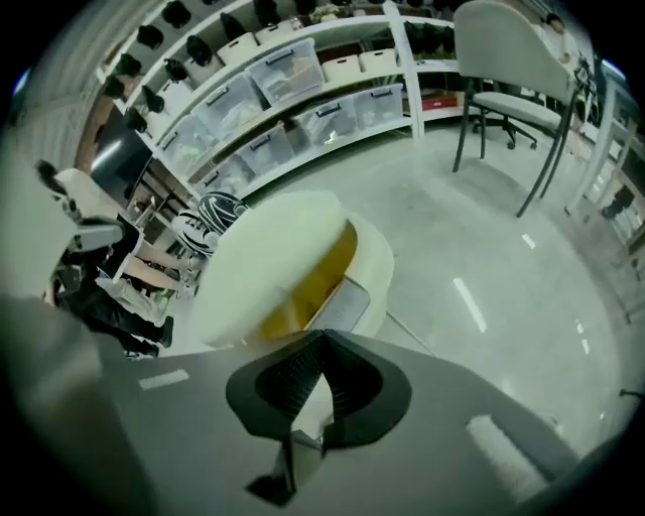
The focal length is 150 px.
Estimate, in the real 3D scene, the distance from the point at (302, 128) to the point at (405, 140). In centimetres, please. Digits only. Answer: 86.8
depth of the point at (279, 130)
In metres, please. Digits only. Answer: 0.900
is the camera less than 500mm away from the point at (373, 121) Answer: No
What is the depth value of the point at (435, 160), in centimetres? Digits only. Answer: 75.9
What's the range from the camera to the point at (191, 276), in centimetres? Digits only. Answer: 107.8
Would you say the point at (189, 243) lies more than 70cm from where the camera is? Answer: Yes
